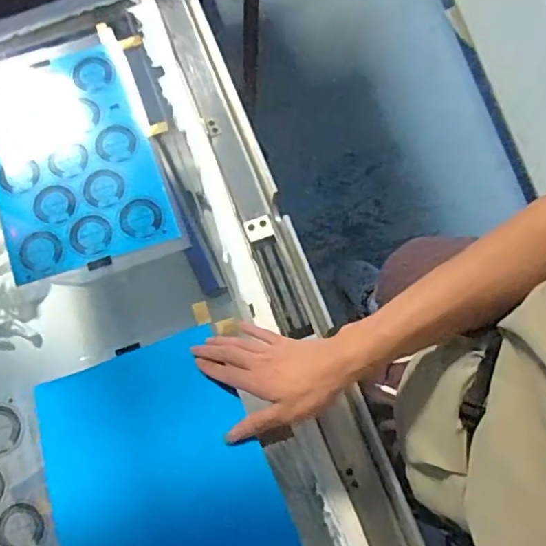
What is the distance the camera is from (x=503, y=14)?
67.44 inches

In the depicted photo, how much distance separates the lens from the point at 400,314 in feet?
1.56

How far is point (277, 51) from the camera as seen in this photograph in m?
1.69

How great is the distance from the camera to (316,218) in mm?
1622

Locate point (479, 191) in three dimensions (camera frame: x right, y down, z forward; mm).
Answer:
(590, -231, 1631)

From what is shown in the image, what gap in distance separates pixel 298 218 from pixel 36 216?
101.7 centimetres

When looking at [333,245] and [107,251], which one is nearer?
[107,251]

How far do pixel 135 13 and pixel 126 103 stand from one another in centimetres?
14.2

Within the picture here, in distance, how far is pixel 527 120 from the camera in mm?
1752

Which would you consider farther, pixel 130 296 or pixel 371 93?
pixel 371 93

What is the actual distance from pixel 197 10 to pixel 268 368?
0.52m

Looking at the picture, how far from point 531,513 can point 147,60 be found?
0.68m

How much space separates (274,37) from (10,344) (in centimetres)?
127.9

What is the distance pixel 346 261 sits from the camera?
1.56m

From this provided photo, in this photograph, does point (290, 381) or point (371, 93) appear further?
point (371, 93)

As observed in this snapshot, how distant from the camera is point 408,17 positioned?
183.0cm

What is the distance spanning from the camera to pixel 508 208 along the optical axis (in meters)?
1.60

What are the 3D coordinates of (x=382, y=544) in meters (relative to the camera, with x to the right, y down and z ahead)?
(0.118, 0.293, 0.578)

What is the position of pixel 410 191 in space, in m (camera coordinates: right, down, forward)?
(0.399, -0.236, 1.650)

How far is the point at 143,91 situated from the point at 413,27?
1.36 m

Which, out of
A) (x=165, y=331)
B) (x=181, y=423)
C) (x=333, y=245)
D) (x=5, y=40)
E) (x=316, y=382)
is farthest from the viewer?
(x=333, y=245)

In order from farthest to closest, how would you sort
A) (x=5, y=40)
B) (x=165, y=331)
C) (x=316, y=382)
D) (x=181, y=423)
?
(x=165, y=331)
(x=5, y=40)
(x=181, y=423)
(x=316, y=382)

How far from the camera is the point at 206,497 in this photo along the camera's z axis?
0.57 metres
